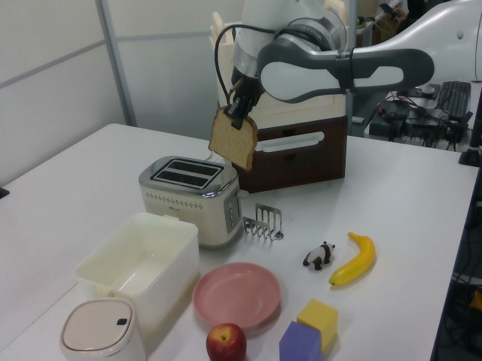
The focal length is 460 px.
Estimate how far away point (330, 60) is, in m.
0.652
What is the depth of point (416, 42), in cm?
60.8
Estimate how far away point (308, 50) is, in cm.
68.0
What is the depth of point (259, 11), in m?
0.734
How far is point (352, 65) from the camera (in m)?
0.642
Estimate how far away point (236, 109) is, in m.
0.917
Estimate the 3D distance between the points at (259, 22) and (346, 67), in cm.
18.4
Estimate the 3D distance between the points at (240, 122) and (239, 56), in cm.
19.4
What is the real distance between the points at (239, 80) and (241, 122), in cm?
13.3
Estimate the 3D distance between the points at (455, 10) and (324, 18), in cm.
20.1
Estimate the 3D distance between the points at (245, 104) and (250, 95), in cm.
4.5
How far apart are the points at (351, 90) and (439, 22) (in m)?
0.143
